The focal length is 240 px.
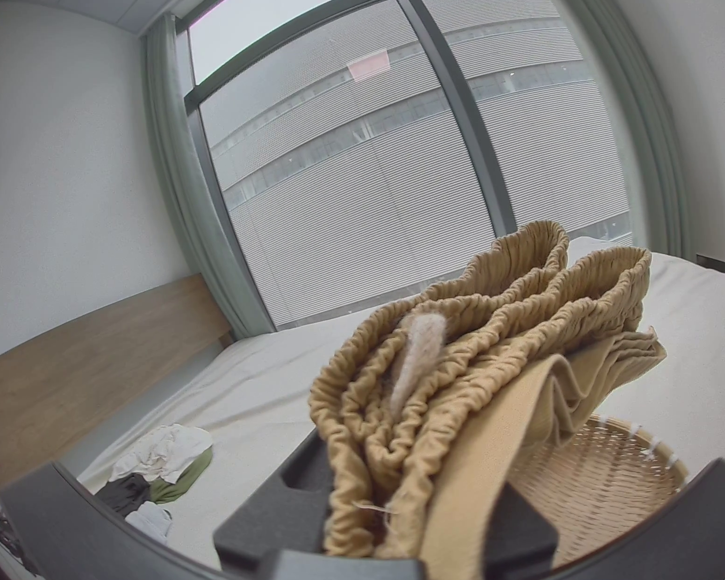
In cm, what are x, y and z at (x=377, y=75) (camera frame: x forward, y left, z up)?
(93.9, -5.6, 105.6)

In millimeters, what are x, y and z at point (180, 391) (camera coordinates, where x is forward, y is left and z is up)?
(913, 823, -461)

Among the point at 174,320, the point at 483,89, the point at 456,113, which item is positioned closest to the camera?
the point at 483,89

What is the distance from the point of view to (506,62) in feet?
2.251

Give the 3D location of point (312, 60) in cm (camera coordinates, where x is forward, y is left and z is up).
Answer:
(96.8, 29.8, 121.4)

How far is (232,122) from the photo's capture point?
3.873 feet

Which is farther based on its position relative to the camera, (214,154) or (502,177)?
(214,154)

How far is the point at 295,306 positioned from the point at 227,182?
0.866 metres

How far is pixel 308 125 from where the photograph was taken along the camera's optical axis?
1.092 meters

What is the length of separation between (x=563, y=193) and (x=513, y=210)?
10.18 inches

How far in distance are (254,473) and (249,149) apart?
4.841 ft

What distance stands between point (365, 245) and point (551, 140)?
1.005m

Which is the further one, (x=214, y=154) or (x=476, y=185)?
(x=214, y=154)

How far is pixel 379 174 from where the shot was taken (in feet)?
3.572

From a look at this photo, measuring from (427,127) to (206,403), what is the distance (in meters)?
1.466

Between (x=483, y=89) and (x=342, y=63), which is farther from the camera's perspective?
(x=342, y=63)

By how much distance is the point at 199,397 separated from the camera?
31.63 inches

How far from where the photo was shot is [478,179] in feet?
3.212

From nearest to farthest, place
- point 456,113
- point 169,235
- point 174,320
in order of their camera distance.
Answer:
1. point 456,113
2. point 174,320
3. point 169,235

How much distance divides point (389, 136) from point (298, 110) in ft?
1.717

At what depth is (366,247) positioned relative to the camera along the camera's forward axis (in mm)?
1193

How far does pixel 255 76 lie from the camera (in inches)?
41.78

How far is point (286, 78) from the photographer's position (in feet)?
3.380
